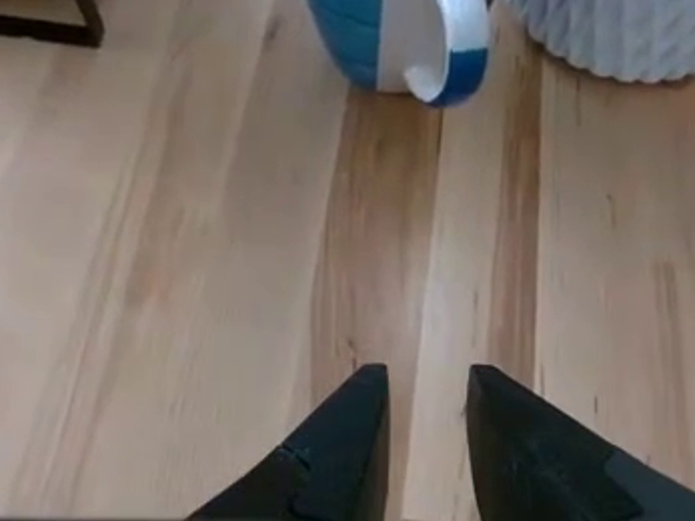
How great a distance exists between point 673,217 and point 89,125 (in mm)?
254

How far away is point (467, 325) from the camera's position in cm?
24.8

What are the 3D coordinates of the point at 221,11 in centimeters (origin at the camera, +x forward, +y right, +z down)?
(31.7, -6.0, -11.9)

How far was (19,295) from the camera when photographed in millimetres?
251

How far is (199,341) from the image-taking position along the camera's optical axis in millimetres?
244

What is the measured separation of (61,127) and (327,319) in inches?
5.70

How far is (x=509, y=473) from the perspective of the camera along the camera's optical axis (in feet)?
0.258

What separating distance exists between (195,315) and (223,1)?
0.163 meters

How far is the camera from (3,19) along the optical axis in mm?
310

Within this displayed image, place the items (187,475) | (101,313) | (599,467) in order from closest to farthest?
(599,467), (187,475), (101,313)

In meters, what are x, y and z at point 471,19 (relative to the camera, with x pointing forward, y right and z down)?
(0.211, 0.040, -0.078)

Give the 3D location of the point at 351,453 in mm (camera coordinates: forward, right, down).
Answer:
(72, 0, 22)

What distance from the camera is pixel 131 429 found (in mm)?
229

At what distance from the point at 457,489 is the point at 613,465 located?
0.537 feet

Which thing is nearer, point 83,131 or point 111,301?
point 111,301

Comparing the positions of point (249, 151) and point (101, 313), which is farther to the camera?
point (249, 151)

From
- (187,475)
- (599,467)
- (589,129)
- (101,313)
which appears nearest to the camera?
(599,467)

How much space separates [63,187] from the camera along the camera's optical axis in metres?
0.272

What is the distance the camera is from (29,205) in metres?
0.268

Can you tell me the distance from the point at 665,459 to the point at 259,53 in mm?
243

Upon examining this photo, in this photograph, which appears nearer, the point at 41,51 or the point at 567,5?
the point at 567,5

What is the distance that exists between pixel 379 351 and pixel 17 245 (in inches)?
5.84

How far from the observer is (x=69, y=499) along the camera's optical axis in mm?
218
